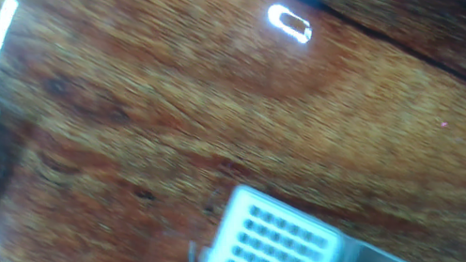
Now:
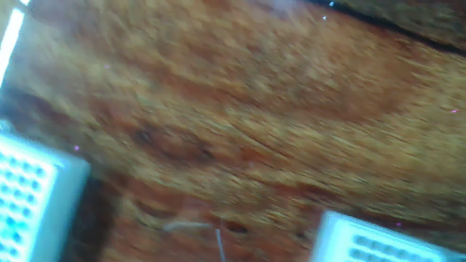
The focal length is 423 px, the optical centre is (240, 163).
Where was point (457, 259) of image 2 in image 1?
[357, 246]
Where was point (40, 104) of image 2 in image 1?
out of view
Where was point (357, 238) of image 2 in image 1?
[253, 210]
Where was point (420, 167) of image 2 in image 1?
[338, 153]
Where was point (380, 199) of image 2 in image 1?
[295, 181]
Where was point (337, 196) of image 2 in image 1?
[251, 173]
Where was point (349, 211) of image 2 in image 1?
[262, 190]
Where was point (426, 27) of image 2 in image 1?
[359, 12]
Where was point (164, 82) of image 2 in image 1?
[85, 32]
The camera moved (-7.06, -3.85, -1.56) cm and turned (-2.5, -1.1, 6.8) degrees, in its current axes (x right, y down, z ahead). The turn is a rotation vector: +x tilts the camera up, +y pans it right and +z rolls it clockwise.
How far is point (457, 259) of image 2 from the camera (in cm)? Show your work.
Same point in image 1: (357, 246)
Lens distortion: small
With the camera's turn undone = (357, 246) rotated by (2.5, 1.1, -6.8) degrees = (373, 213)
Shift in x = 373 - 457 = -84 px
Pixels from centre = 373 - 240 = 133 px
Depth = (focal length * move right - pixels from centre * move ahead) / shift = (423 * (-7.06) - 133 * (-1.56)) / (-84) = (-2986.38 - (-207.48)) / (-84) = -2778.9 / (-84) = 33.1 cm
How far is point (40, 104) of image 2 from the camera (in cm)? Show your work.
Same point in image 1: out of view, so can't triangulate
Estimated depth ~ 37.6 cm
